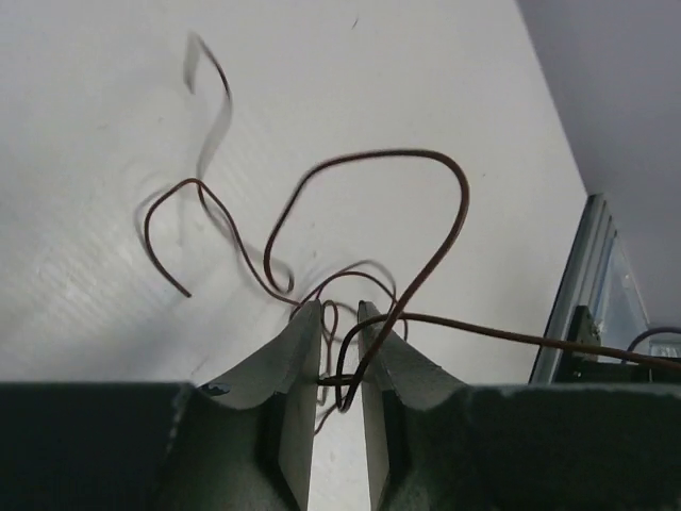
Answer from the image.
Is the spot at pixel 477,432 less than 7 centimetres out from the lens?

Yes

